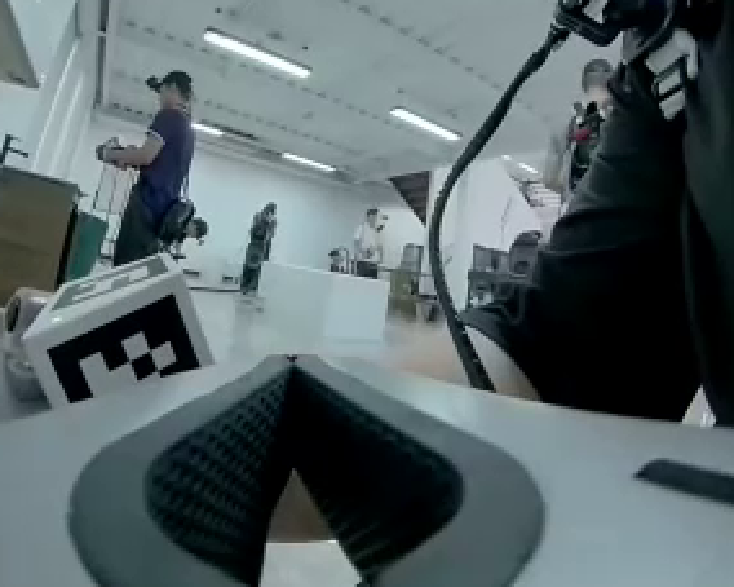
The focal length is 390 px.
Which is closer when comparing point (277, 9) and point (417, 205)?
point (277, 9)

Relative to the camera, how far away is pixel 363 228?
18.682ft

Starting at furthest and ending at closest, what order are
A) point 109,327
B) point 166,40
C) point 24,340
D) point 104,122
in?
point 104,122, point 166,40, point 109,327, point 24,340

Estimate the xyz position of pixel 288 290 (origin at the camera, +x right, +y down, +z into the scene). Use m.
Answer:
(-0.834, -0.011, 4.190)

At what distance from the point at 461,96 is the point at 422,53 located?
3.537 feet

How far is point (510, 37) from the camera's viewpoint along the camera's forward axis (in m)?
3.231

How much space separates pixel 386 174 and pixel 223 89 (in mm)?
2726

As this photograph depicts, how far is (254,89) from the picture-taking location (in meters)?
4.500

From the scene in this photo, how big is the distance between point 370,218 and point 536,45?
309.8 centimetres

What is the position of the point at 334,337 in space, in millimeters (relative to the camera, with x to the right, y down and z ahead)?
(-309, 434, 3934)

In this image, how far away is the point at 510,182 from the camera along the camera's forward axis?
6092 millimetres

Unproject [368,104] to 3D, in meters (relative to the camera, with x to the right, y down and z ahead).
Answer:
(0.088, -2.593, 5.009)

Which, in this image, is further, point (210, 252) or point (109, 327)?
point (210, 252)

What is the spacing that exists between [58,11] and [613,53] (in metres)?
4.818

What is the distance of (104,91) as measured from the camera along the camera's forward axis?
13.149 feet

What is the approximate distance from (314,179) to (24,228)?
455.3 centimetres

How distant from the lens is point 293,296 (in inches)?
162.14

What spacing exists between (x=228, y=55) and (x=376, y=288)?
324.0cm

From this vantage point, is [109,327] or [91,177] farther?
[91,177]

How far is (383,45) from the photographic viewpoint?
3.499 m

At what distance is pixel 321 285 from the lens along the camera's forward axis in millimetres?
3838

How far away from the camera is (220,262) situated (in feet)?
16.645

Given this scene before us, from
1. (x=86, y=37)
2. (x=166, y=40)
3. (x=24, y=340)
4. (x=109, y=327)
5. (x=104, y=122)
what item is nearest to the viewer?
(x=24, y=340)
